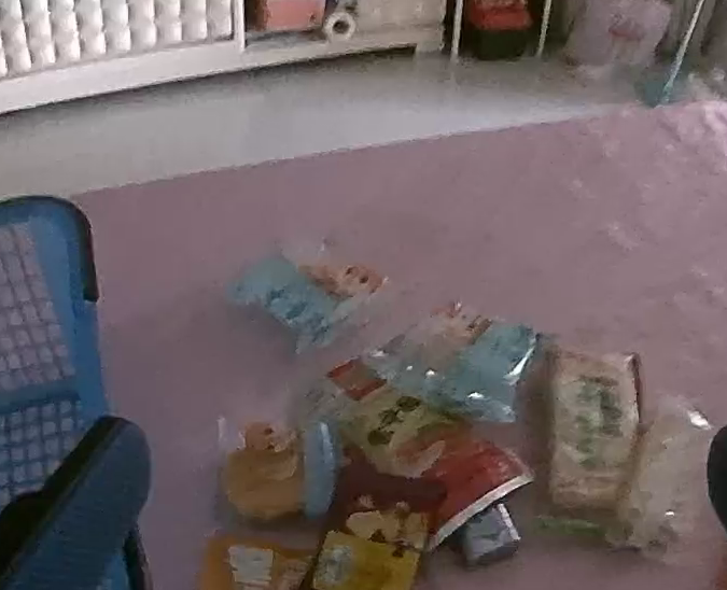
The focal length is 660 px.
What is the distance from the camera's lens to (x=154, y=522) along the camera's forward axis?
0.316 m

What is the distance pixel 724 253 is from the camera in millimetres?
480

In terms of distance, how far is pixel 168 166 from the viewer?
4.357ft

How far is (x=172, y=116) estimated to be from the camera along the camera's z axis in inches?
58.17

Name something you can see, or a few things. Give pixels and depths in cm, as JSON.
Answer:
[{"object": "pink tablecloth", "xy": [685, 281], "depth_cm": 45.6}]

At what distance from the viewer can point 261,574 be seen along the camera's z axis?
0.962 ft

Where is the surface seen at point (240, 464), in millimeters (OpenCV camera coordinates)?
(-63, 86, 325)

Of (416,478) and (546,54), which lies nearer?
(416,478)

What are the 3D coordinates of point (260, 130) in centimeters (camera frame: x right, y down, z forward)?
(-23.5, -36.3, 143.7)

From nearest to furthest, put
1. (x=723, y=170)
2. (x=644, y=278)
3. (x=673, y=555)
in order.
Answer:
(x=673, y=555) < (x=644, y=278) < (x=723, y=170)

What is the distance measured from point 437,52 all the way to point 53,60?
1.041 m

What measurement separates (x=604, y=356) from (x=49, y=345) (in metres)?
0.336

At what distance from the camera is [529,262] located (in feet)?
1.549

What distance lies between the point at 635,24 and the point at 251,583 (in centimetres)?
179.2

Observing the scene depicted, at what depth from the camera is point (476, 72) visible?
1.687m

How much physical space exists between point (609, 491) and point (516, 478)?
0.175 feet

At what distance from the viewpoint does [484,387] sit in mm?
346

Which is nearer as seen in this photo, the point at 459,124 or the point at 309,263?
the point at 309,263
